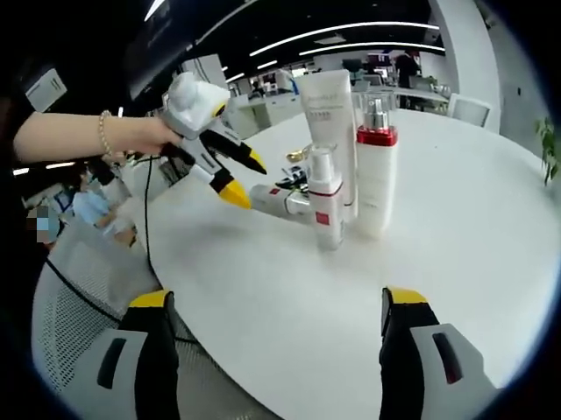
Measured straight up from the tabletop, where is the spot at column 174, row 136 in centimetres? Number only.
16.9
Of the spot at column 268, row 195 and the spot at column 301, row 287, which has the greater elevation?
spot at column 268, row 195
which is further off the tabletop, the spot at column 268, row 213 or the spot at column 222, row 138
spot at column 222, row 138
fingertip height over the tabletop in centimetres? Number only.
5.9
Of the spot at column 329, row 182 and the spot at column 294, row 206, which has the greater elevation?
spot at column 329, row 182
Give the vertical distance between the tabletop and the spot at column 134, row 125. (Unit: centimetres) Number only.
21.6
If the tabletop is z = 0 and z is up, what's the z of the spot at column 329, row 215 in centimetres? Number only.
5.7
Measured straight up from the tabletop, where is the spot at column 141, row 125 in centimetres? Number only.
21.0
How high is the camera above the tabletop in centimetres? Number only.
18.0
